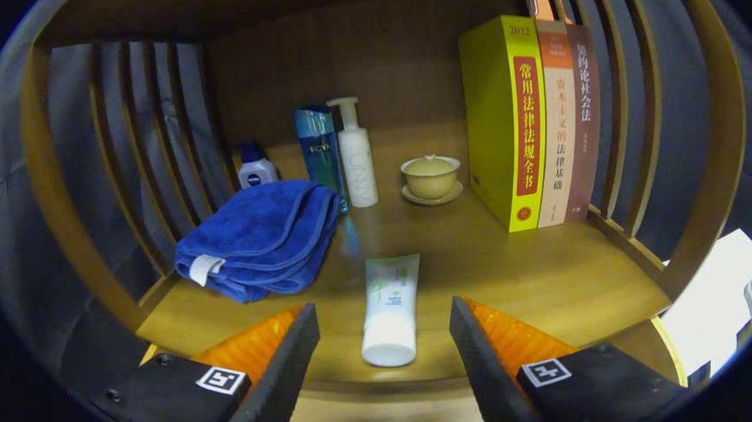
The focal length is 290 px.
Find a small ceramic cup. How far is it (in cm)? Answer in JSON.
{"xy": [430, 170], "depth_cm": 38.7}
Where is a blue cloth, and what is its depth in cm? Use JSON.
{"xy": [267, 231], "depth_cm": 28.2}
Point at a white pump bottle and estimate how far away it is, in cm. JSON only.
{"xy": [357, 159], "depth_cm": 41.9}
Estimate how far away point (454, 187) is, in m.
0.431
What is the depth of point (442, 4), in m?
0.354
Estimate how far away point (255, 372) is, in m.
0.073
